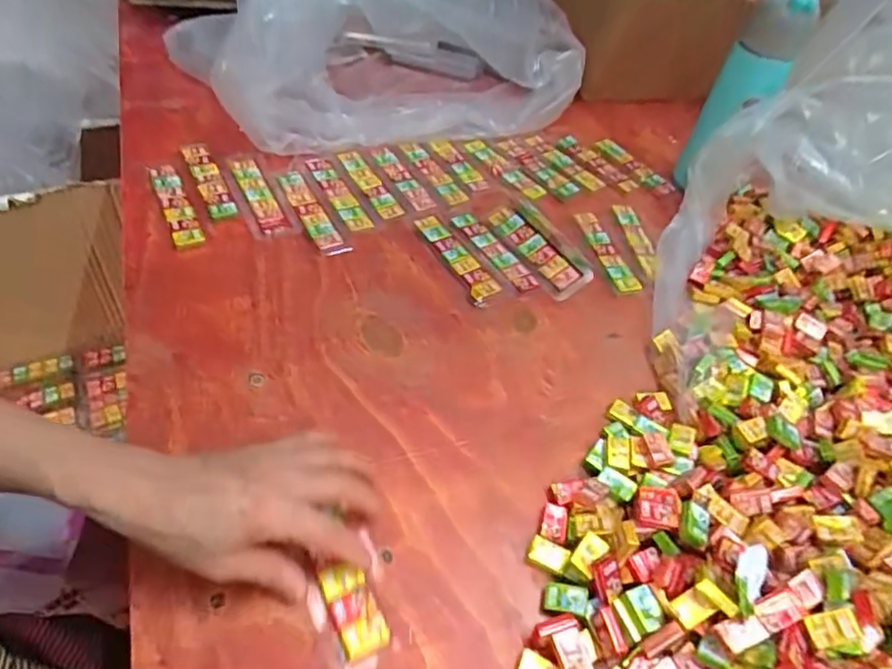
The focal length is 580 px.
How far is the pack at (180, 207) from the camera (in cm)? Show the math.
Endpoints: (161, 165), (192, 247)
Real span: about 8.3 cm
Apparent span = sqrt((192 - 161)^2 + (247 - 165)^2) = 88 px
Depth = focal length * real span / apparent span = 580 * 8.3 / 88 = 54.7 cm
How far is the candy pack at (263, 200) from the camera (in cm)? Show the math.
Endpoints: (238, 155), (279, 234)
Real span: about 8.8 cm
Apparent span = sqrt((279 - 238)^2 + (234 - 155)^2) = 89 px
Depth = focal length * real span / apparent span = 580 * 8.8 / 89 = 57.3 cm
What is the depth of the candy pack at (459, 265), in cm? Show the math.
Endpoints: (424, 217), (489, 298)
Real span: about 10.0 cm
Apparent span = sqrt((489 - 424)^2 + (298 - 217)^2) = 104 px
Depth = focal length * real span / apparent span = 580 * 10.0 / 104 = 55.8 cm
